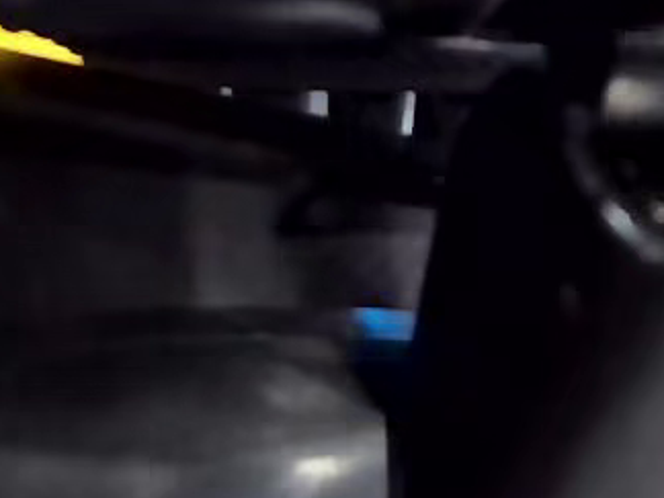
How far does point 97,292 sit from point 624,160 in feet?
0.283

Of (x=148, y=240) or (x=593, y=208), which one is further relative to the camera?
(x=148, y=240)

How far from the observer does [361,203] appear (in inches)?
3.85

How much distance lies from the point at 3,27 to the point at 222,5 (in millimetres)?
25

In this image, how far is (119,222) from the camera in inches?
3.97

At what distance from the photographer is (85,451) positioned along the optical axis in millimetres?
116

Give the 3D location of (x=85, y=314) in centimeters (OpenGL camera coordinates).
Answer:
(-4.4, -1.2, -10.8)

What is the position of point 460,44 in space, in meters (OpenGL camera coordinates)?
(0.013, 0.020, -0.061)

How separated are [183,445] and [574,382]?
85mm

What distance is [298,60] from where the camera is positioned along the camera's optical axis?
0.211 ft

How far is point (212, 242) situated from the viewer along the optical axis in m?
0.102

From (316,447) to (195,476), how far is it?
2.4 centimetres

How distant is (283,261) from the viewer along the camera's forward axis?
4.06 inches

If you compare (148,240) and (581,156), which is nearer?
(581,156)

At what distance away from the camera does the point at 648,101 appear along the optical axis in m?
0.051

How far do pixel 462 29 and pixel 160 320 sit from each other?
7.4 centimetres

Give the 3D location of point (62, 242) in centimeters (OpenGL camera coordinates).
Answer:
(-4.6, 0.1, -10.2)

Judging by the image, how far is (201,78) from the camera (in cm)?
7.4

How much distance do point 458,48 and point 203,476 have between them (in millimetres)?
94

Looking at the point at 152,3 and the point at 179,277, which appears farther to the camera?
the point at 179,277

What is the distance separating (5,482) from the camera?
0.118 m
